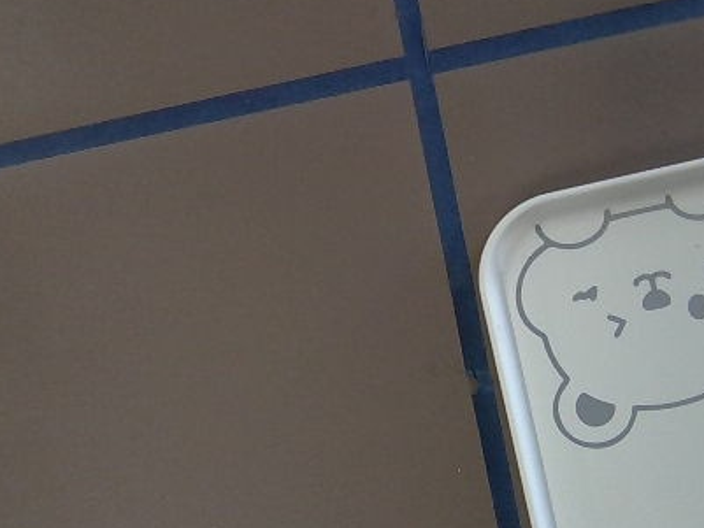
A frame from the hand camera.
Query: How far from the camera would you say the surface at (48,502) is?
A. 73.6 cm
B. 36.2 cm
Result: B
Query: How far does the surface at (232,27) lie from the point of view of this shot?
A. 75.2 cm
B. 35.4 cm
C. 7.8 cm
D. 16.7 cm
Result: B
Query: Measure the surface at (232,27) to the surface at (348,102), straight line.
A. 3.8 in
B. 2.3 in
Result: B
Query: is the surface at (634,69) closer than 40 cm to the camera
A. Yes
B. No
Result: A
